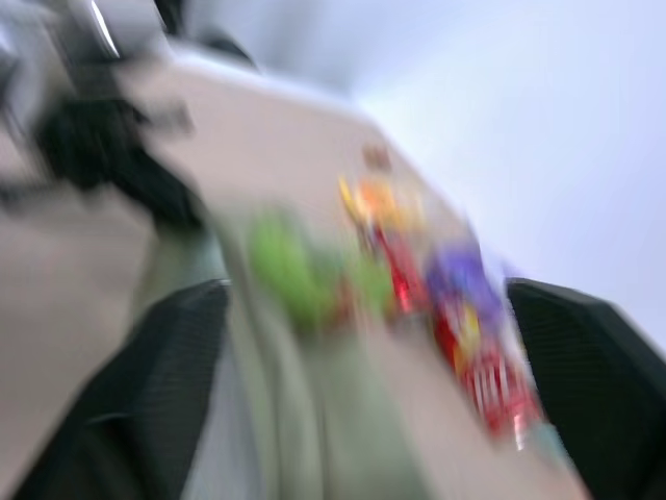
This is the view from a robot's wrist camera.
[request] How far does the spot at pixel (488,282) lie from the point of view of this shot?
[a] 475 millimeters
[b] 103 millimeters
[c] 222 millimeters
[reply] [a] 475 millimeters
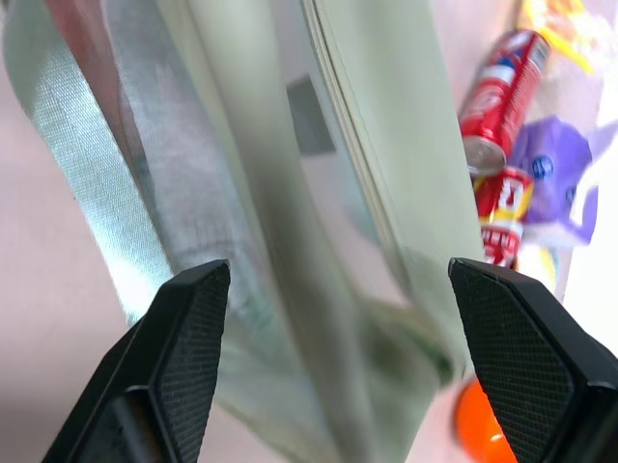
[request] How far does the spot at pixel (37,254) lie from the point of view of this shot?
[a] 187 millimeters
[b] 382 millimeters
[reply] [a] 187 millimeters
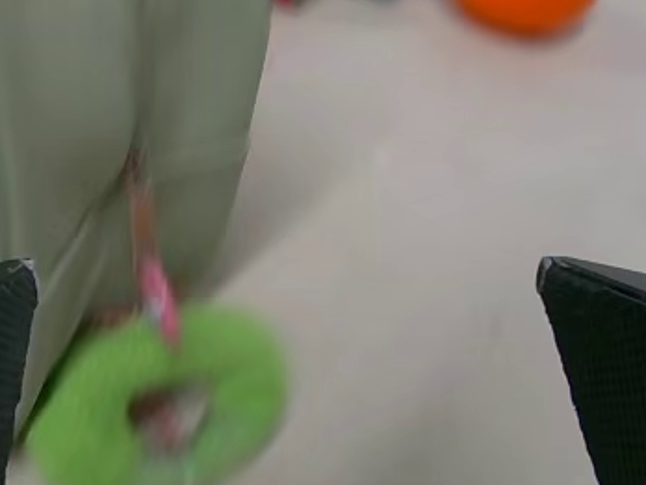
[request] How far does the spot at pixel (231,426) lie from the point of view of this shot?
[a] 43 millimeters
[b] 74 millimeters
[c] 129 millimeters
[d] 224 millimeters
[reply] [d] 224 millimeters
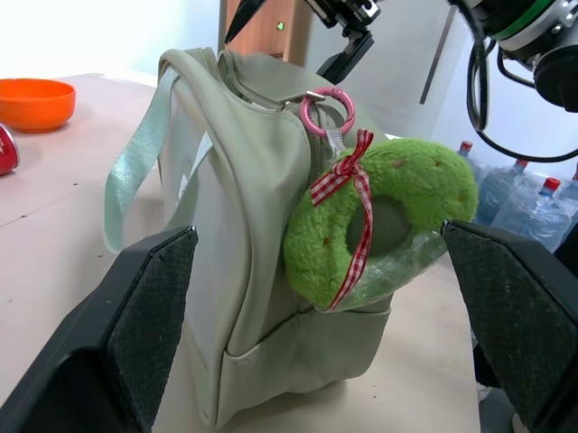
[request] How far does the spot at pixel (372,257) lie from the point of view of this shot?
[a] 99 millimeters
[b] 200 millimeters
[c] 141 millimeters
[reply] [c] 141 millimeters
